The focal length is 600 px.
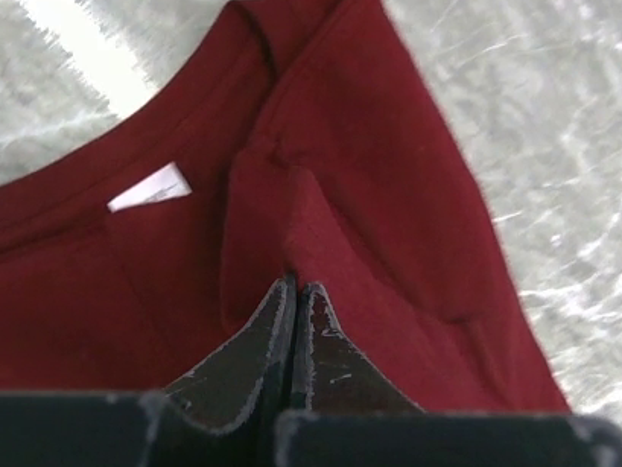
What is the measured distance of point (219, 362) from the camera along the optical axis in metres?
0.09

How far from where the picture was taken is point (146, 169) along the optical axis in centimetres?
25.0

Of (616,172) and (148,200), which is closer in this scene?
(148,200)

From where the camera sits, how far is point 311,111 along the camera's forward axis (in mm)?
271

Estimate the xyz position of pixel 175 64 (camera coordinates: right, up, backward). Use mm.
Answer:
(-57, 71, -250)

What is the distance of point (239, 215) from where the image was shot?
0.845ft

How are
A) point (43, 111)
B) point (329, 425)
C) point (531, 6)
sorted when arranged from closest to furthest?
point (329, 425) → point (43, 111) → point (531, 6)

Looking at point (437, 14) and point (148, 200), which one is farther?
point (437, 14)

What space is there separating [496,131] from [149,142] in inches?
7.19

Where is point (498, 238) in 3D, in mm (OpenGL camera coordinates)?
(102, -2, -323)

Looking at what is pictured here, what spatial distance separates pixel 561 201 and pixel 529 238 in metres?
0.03

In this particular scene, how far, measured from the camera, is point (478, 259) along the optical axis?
1.019ft

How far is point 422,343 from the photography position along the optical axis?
302 mm

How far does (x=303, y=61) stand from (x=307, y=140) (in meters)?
0.04

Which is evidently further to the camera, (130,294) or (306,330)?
(130,294)

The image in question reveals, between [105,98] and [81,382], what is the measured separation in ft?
0.38

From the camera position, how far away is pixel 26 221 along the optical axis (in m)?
0.23

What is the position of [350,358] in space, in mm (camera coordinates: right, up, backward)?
(6, -20, -95)

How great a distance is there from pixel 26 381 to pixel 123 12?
0.15 metres

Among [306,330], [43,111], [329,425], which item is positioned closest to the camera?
[329,425]

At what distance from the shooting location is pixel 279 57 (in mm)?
259

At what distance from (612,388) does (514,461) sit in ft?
1.36

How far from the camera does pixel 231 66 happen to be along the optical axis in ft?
0.84
